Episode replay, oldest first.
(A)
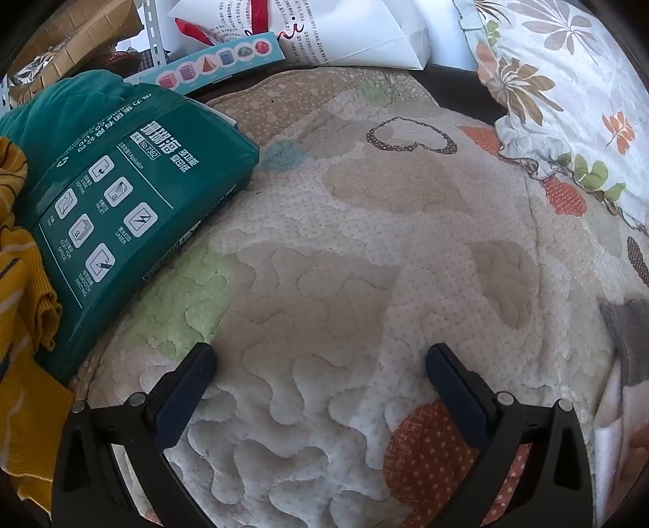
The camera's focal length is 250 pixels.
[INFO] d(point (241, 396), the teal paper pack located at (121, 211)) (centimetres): 14.0
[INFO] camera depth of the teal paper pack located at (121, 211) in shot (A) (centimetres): 12.4
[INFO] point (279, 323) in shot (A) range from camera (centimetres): 11.7
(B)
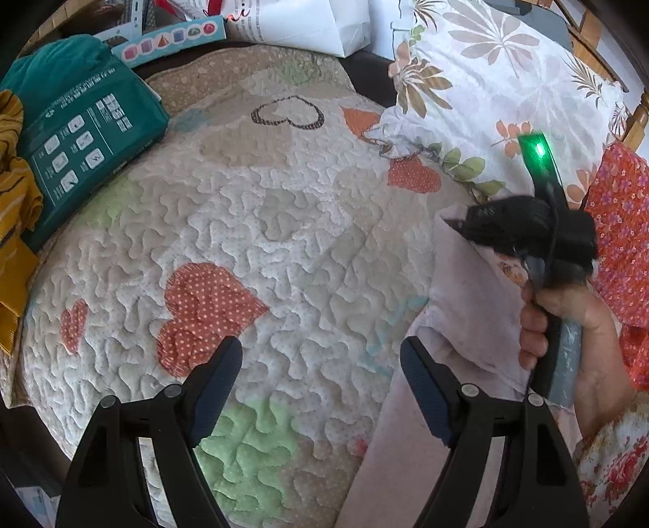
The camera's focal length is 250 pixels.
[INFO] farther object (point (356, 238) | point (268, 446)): point (356, 238)
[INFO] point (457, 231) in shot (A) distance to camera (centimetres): 15.0
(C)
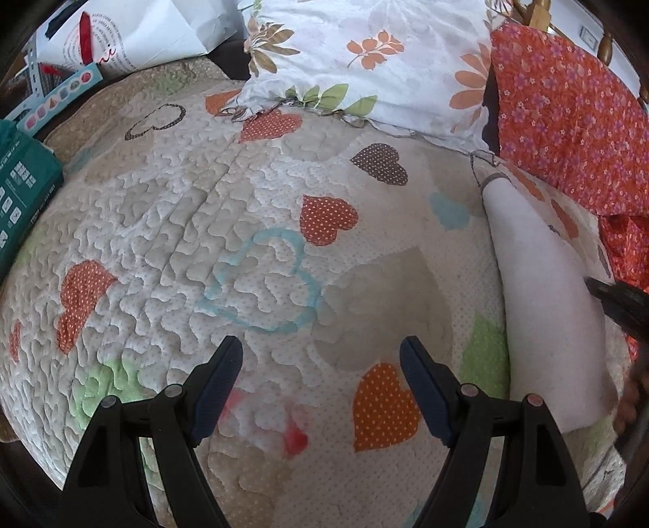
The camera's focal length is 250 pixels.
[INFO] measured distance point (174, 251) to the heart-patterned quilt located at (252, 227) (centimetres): 7.4
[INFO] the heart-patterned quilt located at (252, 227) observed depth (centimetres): 21.7
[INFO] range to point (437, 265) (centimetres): 21.5
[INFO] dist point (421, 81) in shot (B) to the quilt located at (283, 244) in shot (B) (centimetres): 34.3
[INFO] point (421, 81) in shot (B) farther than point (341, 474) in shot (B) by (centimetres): 14.9
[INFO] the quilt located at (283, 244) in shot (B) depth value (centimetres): 21.8
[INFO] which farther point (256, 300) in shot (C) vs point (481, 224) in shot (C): point (481, 224) in shot (C)
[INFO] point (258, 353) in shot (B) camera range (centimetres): 16.8
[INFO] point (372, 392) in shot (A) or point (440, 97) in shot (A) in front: point (372, 392) in shot (A)
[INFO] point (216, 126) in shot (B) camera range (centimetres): 27.4
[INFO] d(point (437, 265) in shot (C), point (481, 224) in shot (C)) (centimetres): 9.9
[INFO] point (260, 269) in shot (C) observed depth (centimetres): 19.7
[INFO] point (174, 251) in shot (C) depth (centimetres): 19.1
